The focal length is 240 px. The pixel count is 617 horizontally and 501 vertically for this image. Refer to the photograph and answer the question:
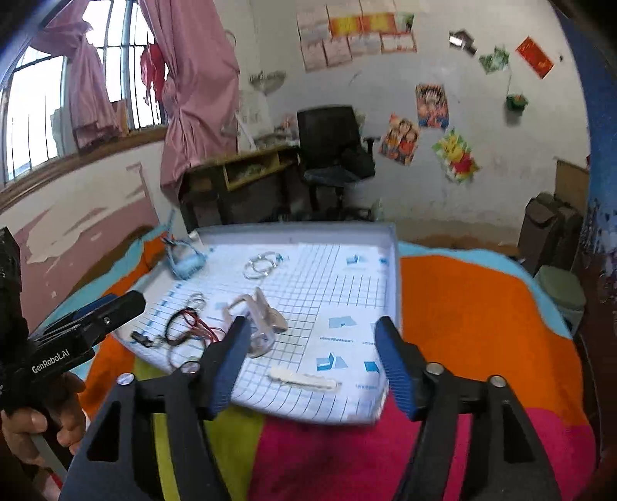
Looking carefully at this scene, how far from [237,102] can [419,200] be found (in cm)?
158.5

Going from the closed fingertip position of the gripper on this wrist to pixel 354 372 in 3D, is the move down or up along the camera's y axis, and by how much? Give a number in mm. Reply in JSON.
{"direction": "down", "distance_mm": 57}

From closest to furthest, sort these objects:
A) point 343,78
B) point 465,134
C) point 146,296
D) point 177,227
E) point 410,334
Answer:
point 410,334 < point 146,296 < point 177,227 < point 465,134 < point 343,78

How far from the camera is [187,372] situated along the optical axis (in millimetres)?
67

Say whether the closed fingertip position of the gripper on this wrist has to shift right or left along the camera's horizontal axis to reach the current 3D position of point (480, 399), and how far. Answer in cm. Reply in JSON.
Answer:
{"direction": "right", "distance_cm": 5.8}

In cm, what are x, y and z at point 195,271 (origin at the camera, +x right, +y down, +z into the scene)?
(-17.9, 1.9, 33.8)

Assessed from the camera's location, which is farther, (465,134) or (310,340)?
(465,134)

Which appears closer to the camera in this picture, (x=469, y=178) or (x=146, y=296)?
(x=146, y=296)

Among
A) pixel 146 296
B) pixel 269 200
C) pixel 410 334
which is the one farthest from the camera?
pixel 269 200

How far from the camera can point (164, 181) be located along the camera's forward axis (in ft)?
3.277

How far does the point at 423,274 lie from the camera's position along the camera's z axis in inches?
10.21

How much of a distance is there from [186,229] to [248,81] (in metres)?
1.359

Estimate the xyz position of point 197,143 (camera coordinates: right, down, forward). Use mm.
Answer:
(-651, -670, 1140)

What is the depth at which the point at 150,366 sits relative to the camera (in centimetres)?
22.0

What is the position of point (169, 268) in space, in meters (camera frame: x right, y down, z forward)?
(-0.233, 0.015, 0.344)

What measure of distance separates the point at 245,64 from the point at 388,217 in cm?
183.0

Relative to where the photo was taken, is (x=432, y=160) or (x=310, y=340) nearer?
(x=310, y=340)

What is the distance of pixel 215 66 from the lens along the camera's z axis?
106.3cm

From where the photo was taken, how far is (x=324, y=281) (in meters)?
0.273

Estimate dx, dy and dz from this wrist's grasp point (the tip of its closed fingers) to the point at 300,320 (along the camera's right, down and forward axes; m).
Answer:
(-0.011, 0.025, 0.104)

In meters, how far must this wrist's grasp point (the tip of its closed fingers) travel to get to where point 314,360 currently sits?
0.083

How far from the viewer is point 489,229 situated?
1522mm

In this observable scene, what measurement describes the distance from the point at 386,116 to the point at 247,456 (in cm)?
197.7

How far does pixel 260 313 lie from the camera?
212 millimetres

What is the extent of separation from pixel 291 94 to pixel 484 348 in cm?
214.6

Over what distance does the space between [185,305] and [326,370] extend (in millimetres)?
205

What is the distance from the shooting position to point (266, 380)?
0.184 m
